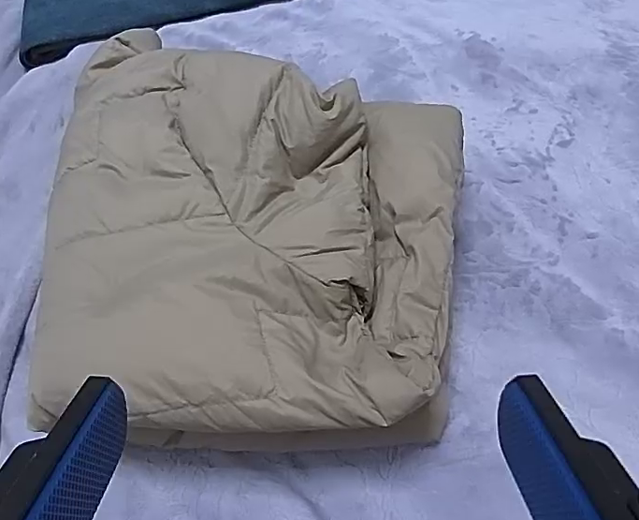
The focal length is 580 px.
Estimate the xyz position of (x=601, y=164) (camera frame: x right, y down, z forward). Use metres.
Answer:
(0.258, -0.085, 0.480)

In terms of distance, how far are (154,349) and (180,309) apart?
2.8 cm

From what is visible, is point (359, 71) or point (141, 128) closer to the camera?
point (141, 128)

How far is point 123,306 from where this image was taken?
0.336 meters

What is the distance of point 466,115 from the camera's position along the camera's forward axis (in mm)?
524

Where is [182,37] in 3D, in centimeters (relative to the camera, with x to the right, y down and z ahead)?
(-15.9, -25.8, 62.8)

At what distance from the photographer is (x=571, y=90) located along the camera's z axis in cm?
52.5

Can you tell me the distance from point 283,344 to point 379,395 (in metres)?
0.060

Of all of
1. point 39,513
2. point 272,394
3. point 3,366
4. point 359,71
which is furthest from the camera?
point 359,71

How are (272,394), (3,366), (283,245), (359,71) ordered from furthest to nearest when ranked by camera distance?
(359,71), (3,366), (283,245), (272,394)

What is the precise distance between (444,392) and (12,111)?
545mm

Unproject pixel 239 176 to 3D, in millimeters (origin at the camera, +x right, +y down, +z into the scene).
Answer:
(-52, -54, 371)

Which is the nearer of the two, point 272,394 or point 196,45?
point 272,394

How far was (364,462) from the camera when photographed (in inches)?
14.57

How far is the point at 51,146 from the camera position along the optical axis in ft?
1.817

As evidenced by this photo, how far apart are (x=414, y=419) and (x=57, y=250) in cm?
26.5

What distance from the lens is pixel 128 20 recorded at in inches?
25.06

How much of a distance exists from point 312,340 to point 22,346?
276mm

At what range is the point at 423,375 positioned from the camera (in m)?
0.305

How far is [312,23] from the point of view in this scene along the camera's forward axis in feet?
2.031

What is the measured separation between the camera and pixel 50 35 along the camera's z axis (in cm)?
63.1

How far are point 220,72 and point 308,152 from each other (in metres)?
0.093

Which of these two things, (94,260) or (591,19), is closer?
(94,260)
